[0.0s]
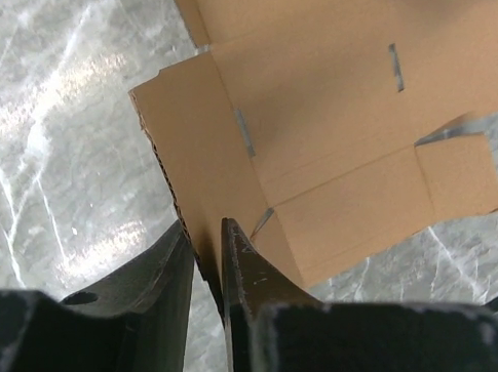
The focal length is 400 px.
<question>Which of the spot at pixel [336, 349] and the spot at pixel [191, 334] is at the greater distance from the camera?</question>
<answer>Probably the spot at pixel [191, 334].</answer>
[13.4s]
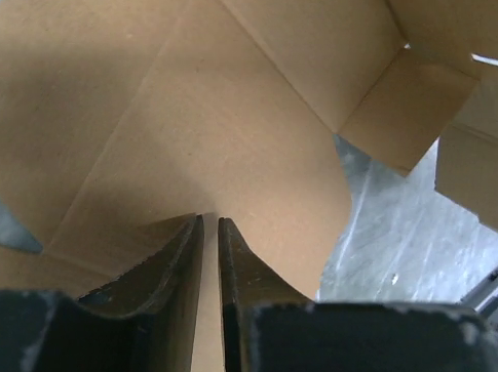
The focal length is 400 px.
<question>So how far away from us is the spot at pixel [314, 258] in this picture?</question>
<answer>Somewhere near 21.5 centimetres.</answer>
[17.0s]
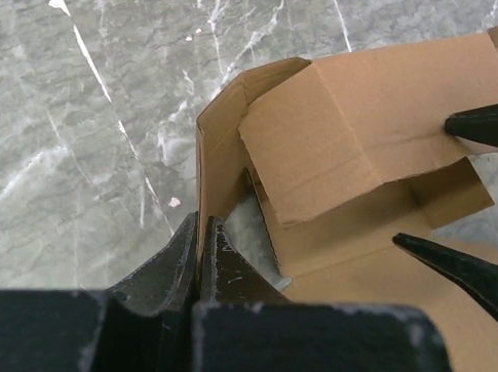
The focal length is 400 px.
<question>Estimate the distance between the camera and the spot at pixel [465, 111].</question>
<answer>It's about 17.4 centimetres away.</answer>
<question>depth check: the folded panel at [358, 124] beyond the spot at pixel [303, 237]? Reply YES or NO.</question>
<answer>NO</answer>
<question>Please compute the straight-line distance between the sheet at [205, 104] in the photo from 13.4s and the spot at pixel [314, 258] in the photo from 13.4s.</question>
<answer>Looks like 11.1 centimetres.</answer>
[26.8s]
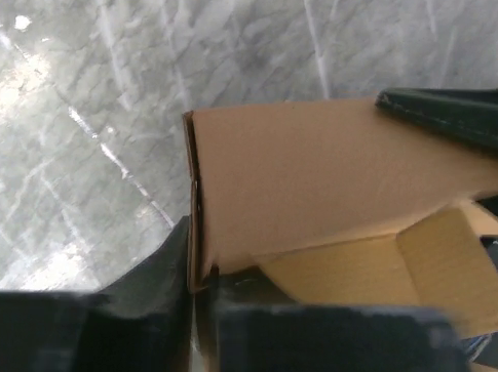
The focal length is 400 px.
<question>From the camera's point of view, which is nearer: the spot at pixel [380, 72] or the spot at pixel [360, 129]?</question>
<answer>The spot at pixel [360, 129] is nearer.</answer>
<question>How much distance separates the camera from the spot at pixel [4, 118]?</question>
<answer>The spot at pixel [4, 118] sits about 18.0 centimetres away.</answer>
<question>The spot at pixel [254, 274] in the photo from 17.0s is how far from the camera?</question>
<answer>I'd estimate 9.1 centimetres.</answer>
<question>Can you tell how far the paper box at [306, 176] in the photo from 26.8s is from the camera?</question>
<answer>About 10.5 centimetres.</answer>
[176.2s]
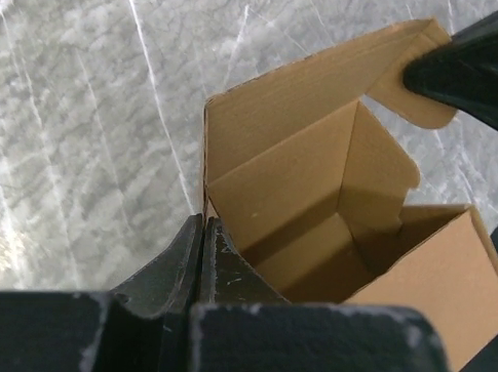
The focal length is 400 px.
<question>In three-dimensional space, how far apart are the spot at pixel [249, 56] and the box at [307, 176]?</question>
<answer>approx 11.5 centimetres</answer>
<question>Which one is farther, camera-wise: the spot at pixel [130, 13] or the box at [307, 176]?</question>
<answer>The farther one is the spot at pixel [130, 13].</answer>
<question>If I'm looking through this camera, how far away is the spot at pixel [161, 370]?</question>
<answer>That's 5.5 centimetres.</answer>
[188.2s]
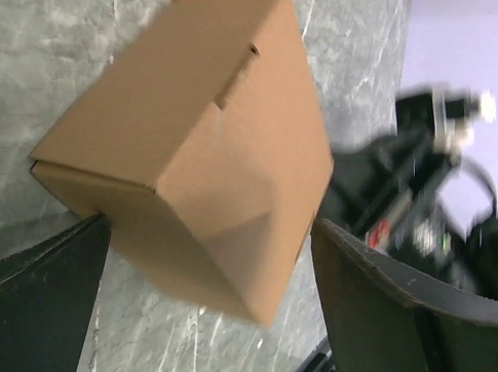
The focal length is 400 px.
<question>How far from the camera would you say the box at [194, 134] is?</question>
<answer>Depth: 11.9 centimetres.</answer>
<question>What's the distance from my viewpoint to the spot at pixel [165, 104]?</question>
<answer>That's 13.0 centimetres.</answer>
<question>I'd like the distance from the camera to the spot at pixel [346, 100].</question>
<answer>43.6 centimetres.</answer>
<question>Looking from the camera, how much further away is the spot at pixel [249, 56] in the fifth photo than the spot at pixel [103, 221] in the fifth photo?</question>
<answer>Approximately 5.2 centimetres.</answer>
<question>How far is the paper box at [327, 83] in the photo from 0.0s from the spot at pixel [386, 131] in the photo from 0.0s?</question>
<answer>5.1 centimetres</answer>
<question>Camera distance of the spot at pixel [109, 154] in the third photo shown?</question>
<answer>I'd say 22.8 centimetres.</answer>
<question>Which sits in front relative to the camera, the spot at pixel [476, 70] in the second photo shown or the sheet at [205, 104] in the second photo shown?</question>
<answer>That would be the sheet at [205, 104] in the second photo shown.</answer>
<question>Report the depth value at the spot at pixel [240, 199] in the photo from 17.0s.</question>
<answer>Roughly 23.2 centimetres.</answer>
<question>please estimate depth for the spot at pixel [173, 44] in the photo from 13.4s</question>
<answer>About 13.0 centimetres from the camera.</answer>
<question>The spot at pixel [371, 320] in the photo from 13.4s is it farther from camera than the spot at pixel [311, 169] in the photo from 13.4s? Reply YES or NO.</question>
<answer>NO</answer>
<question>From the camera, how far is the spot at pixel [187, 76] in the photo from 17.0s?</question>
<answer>It's about 26.3 centimetres away.</answer>
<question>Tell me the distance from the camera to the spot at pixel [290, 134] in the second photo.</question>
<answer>It's roughly 17.7 centimetres from the lens.</answer>
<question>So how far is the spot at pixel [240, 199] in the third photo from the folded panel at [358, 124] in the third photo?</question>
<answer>About 9.4 centimetres, straight-line.</answer>
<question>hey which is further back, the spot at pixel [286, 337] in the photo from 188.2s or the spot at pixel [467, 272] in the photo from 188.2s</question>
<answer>Farther: the spot at pixel [286, 337] in the photo from 188.2s</answer>
